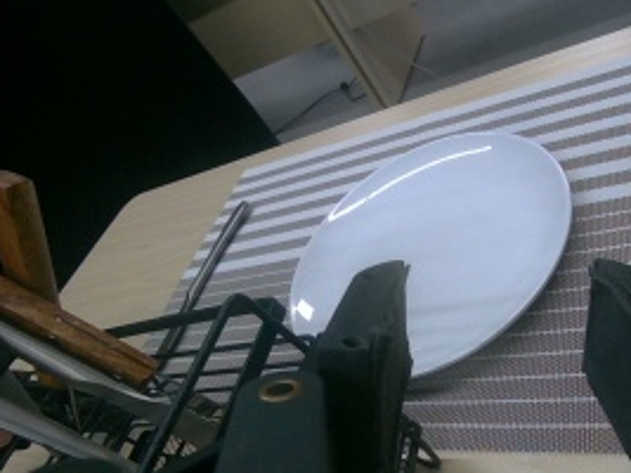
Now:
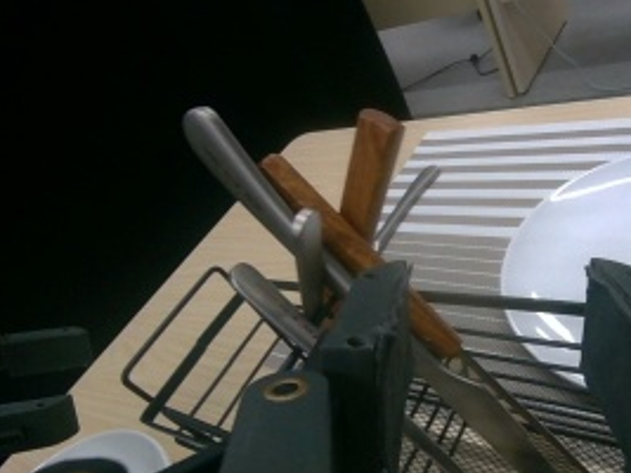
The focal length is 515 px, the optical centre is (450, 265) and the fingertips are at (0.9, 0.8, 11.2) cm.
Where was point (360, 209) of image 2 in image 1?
[18, 265]
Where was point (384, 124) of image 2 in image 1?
[0, 181]
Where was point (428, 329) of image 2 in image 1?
[117, 363]
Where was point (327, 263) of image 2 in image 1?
out of view
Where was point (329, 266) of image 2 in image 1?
out of view
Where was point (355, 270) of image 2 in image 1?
[24, 324]
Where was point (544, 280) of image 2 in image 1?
[325, 291]
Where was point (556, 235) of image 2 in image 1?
[339, 245]
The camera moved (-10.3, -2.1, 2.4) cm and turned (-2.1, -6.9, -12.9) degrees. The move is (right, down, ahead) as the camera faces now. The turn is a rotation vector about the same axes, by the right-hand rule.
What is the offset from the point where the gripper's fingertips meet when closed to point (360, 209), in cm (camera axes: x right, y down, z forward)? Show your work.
Match in image 1: (18, 265)
Lens distortion: small
Without the rotation = (18, 265) rotated by (2.1, 6.9, 12.9) degrees = (124, 165)
Shift in x = 124 - 360 = -236 px
Pixels from centre = 124 - 450 = -326 px
Depth = (focal length * move right - pixels from centre * move ahead) / shift = (515 * (-10.3) - (-326) * 2.4) / (-236) = (-5304.5 - (-782.4)) / (-236) = -4522.1 / (-236) = 19.2 cm
Right of the camera = (x - centre x) * depth / focal length = (360 - 450) * 19.2 / 515 = -3.4 cm
Down from the camera = (y - centre y) * depth / focal length = (209 - 265) * 19.2 / 515 = -2.1 cm
From the fingertips = (right, down, depth) - fingertips = (-3.4, -2.1, 19.2) - (0.9, 0.8, 11.2) = (-4.3, -2.9, 8.0) cm
Would the fingertips close on that exact spot? no
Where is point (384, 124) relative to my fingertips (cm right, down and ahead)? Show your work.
Match in image 1: (0, 181)
Lens distortion: small
Without the rotation = (0, 181) rotated by (2.1, 6.9, 12.9) degrees = (124, 85)
Shift in x = 124 - 384 = -260 px
Pixels from centre = 124 - 450 = -326 px
Depth = (focal length * move right - pixels from centre * move ahead) / shift = (515 * (-10.3) - (-326) * 2.4) / (-260) = (-5304.5 - (-782.4)) / (-260) = -4522.1 / (-260) = 17.4 cm
Right of the camera = (x - centre x) * depth / focal length = (384 - 450) * 17.4 / 515 = -2.2 cm
Down from the camera = (y - centre y) * depth / focal length = (124 - 265) * 17.4 / 515 = -4.8 cm
From the fingertips = (right, down, depth) - fingertips = (-2.2, -4.8, 17.4) - (0.9, 0.8, 11.2) = (-3.1, -5.6, 6.2) cm
Would the fingertips close on that exact spot? no
